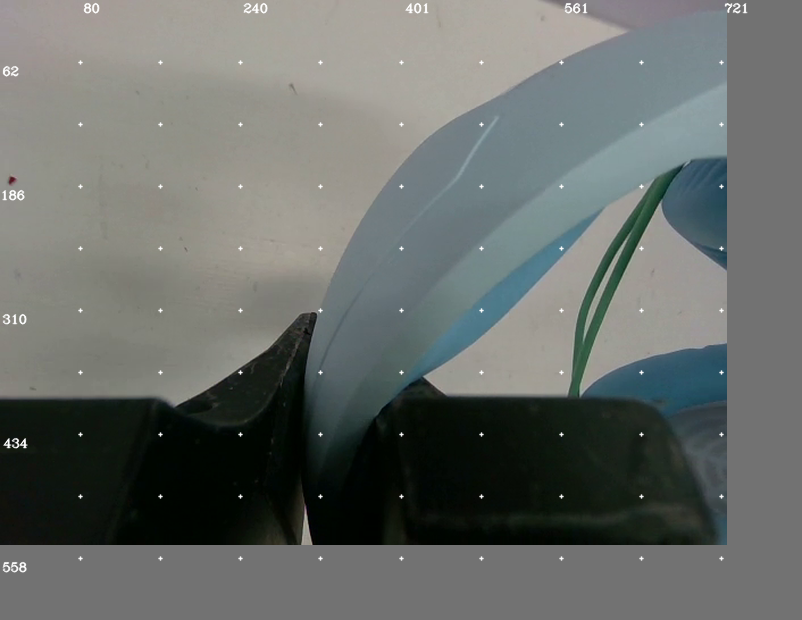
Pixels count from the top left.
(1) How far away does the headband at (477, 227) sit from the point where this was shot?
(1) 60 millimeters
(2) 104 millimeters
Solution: (1) 60 millimeters
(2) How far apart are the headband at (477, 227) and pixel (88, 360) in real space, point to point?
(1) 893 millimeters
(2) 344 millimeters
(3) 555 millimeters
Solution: (2) 344 millimeters
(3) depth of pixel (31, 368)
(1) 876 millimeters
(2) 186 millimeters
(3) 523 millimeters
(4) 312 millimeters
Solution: (4) 312 millimeters
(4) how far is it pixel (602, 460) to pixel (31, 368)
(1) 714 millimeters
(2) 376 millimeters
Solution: (2) 376 millimeters
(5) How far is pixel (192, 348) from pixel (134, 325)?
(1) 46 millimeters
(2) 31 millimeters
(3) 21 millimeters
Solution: (1) 46 millimeters
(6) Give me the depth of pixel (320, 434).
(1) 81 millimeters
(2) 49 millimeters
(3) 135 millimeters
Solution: (1) 81 millimeters
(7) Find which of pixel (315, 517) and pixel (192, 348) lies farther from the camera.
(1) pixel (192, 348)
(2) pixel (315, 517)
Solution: (1) pixel (192, 348)
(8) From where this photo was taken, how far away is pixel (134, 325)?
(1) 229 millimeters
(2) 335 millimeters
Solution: (2) 335 millimeters
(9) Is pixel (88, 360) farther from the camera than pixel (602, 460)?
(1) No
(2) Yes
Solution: (2) Yes
